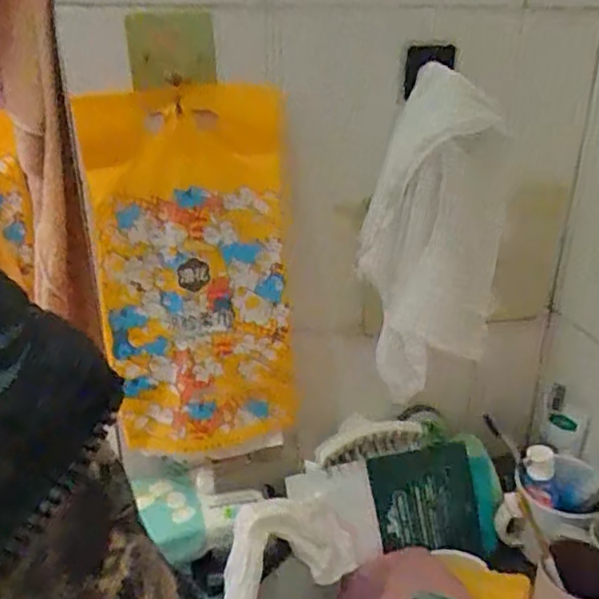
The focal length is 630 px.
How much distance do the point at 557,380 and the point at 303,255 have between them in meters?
0.317

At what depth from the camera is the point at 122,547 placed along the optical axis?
22.8cm

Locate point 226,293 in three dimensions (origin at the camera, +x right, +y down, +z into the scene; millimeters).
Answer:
(-70, -6, 598)

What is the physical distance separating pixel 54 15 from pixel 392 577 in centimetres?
59.0

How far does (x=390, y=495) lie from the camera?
2.132 ft

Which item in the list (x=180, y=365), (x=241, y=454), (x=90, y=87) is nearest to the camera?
(x=90, y=87)

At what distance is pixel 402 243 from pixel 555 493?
295 millimetres

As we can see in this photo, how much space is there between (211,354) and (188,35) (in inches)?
11.28

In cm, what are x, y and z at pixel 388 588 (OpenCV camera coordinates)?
(8.4, 27.4, 59.5)

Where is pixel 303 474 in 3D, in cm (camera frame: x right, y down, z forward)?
(0.4, 17.9, 64.1)

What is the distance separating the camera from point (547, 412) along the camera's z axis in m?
0.715

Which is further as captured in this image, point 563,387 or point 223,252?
point 563,387

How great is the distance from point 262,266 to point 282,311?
1.89 inches

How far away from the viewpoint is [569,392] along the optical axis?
0.704 metres

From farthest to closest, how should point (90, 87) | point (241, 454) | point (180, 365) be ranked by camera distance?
point (241, 454) → point (180, 365) → point (90, 87)

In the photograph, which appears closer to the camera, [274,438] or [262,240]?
[262,240]

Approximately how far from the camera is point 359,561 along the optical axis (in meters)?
0.636

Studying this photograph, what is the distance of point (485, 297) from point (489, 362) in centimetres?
15.0

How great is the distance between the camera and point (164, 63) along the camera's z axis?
1.793ft

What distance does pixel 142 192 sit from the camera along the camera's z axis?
567mm

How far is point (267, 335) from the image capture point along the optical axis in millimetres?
612

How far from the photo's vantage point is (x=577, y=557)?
1.896 feet
